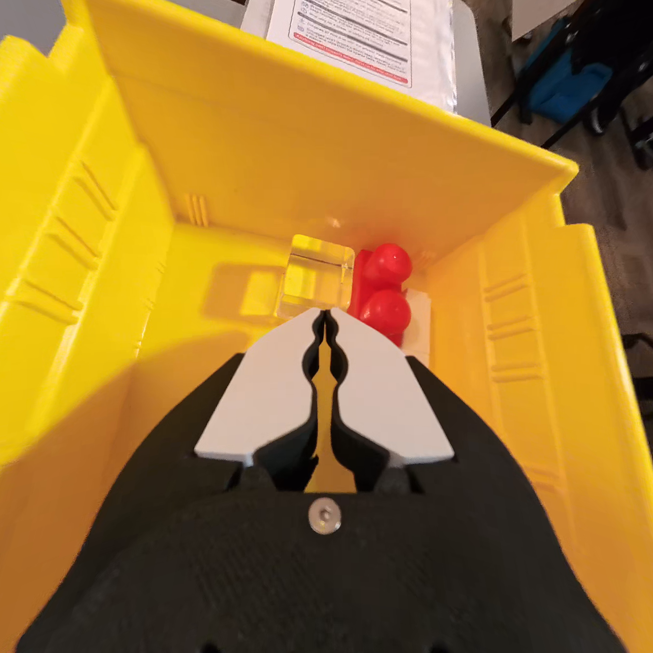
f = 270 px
point column 57, row 44 depth from viewpoint (cm): 9
closer to viewer point column 536, row 82 vs point column 566, row 470: point column 566, row 470
point column 414, row 246 ↔ point column 57, row 44 distance (cm): 18
point column 414, row 246 camera distance (cm): 19
distance camera to point column 47, row 321 (cm): 9
farther from viewpoint point column 276, row 251 vs point column 546, row 443: point column 276, row 251
